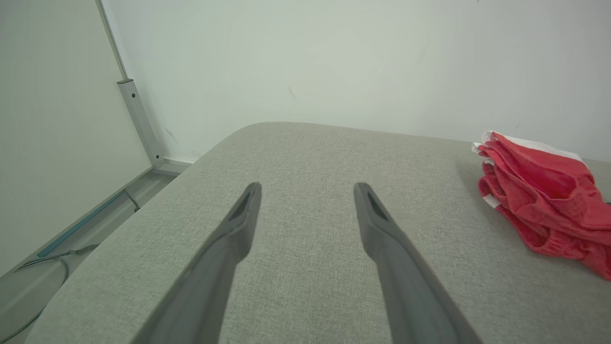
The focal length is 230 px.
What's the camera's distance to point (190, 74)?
64.0 centimeters.

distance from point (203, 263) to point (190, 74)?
70.2 centimeters.

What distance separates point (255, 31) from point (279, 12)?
7.4 centimeters.

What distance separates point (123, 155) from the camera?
66.4 centimeters.

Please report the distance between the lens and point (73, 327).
16.7 centimeters.

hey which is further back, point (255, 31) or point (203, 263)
Point (255, 31).

